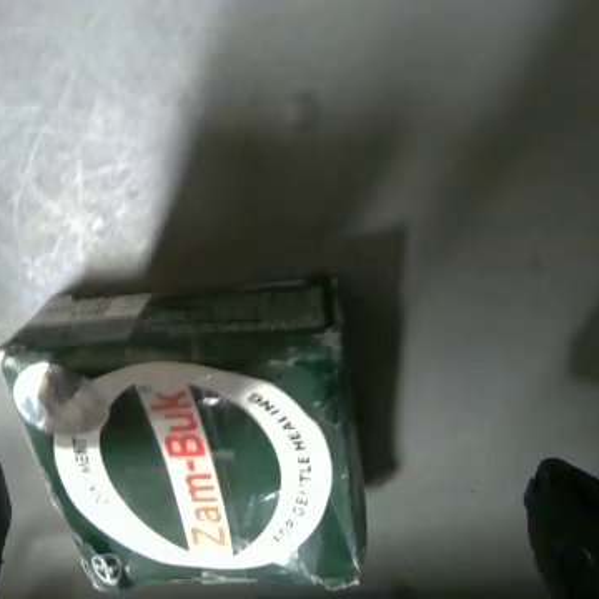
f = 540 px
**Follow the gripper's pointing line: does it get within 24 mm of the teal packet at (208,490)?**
yes

